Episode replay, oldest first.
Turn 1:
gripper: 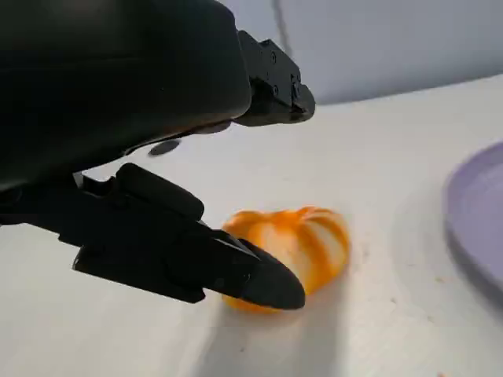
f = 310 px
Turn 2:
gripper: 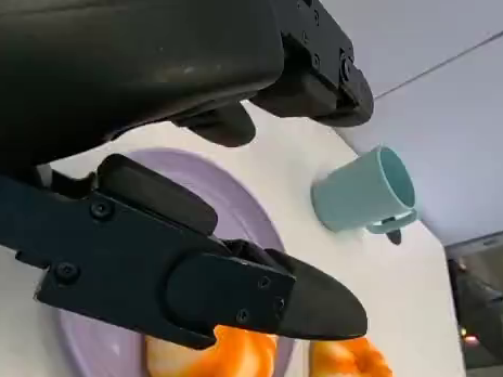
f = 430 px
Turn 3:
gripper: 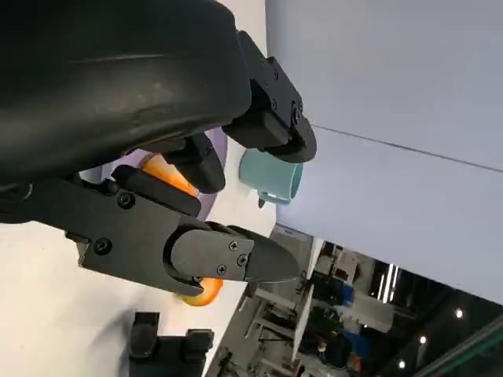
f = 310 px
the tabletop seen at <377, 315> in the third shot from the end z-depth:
198 mm
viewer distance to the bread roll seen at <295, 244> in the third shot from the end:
217 mm
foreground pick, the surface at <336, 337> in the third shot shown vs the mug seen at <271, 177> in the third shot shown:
the mug seen at <271, 177> in the third shot shown
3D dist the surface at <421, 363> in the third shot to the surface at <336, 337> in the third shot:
1301 mm
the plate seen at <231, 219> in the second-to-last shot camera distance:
375 mm
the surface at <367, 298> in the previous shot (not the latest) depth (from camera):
512 mm
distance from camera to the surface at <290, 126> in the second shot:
537 mm
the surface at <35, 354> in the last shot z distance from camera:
241 mm
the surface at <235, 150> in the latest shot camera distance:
520 mm
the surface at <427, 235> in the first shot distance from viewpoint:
239 mm
